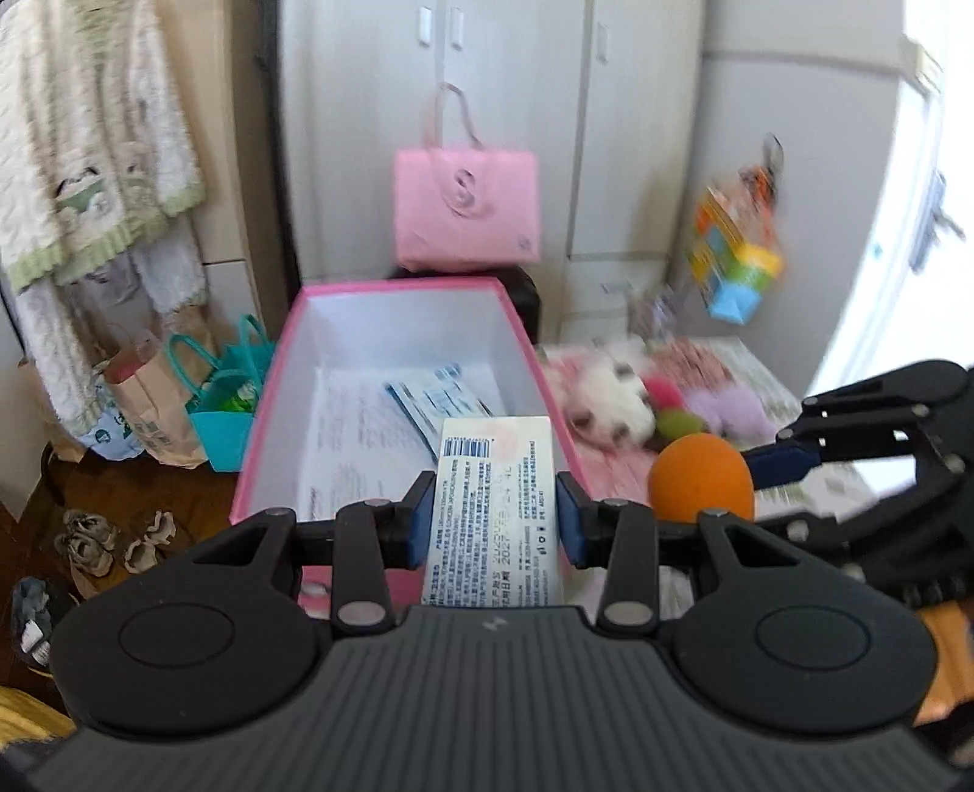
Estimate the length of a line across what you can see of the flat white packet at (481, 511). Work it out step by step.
Real span ≈ 3.5 cm
Endpoints: (433, 512), (555, 511)
Apparent span = √((555 − 433)² + (512 − 511)²) = 122 px
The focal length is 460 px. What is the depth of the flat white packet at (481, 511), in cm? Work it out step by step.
Distance from the camera = focal length × real span / apparent span = 460 × 3.5 / 122 = 13.2 cm
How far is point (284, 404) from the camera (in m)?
0.330
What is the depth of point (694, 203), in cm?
112.9
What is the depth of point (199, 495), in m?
1.059
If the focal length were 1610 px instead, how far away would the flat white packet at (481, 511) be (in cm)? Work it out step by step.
Distance from the camera = focal length × real span / apparent span = 1610 × 3.5 / 122 = 46.2 cm
